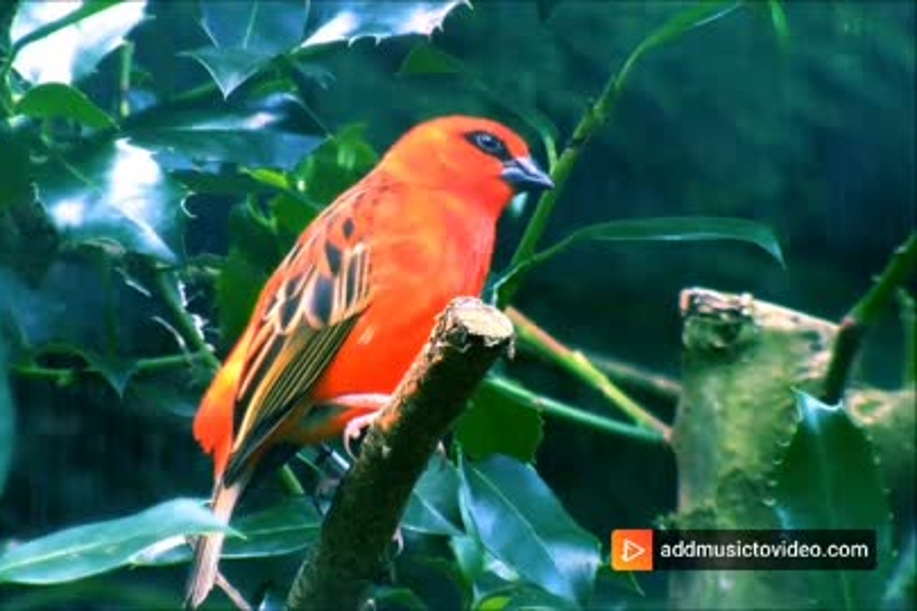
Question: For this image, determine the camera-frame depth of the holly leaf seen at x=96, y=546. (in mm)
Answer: 533 millimetres

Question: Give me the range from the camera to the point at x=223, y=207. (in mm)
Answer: 718 millimetres

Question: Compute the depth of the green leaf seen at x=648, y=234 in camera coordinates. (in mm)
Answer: 656 millimetres

